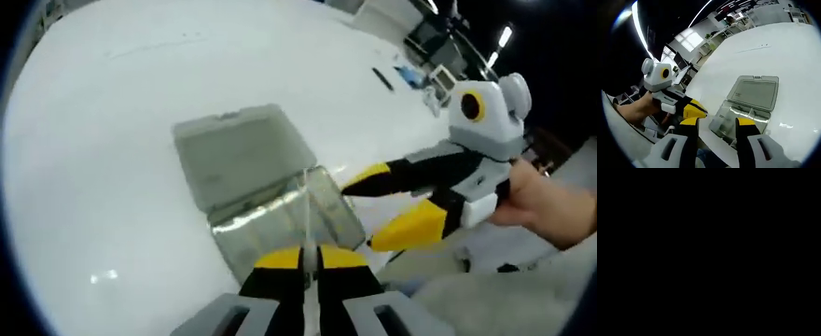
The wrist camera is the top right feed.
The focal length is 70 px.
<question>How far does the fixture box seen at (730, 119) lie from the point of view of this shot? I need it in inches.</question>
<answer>~9.3 inches.</answer>
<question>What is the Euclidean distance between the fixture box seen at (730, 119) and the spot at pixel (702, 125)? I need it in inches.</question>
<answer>~5.6 inches.</answer>
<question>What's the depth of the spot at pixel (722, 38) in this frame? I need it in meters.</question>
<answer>~3.673 meters.</answer>
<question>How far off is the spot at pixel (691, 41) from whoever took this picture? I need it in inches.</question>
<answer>~164.5 inches.</answer>
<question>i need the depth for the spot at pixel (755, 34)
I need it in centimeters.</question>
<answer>~49.9 centimeters.</answer>
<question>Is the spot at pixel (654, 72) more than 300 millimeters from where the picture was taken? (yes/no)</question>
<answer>No.</answer>
